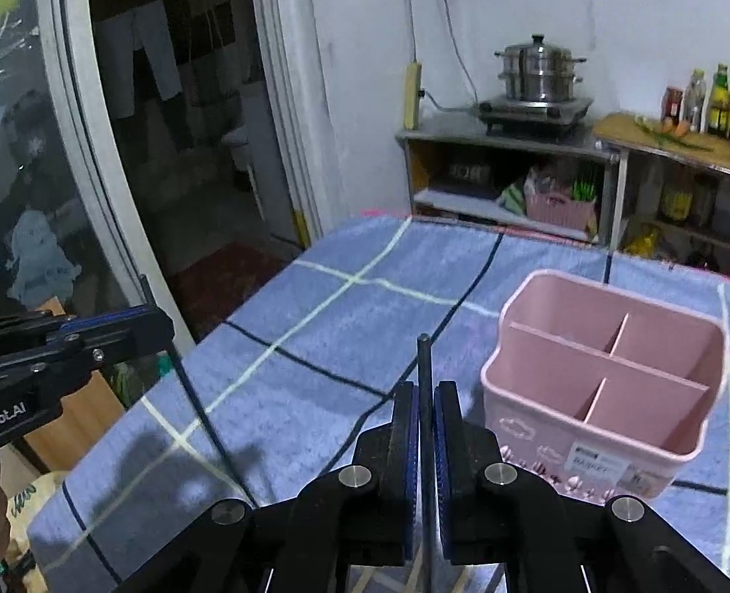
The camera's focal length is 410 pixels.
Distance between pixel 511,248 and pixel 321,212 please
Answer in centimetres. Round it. approximately 88 centimetres
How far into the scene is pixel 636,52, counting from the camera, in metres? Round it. approximately 1.00 metres
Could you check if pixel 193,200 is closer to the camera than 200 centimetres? nope
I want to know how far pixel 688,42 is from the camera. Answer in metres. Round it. approximately 0.83 metres
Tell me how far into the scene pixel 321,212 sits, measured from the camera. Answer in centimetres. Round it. approximately 132 centimetres
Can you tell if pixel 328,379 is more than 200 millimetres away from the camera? yep
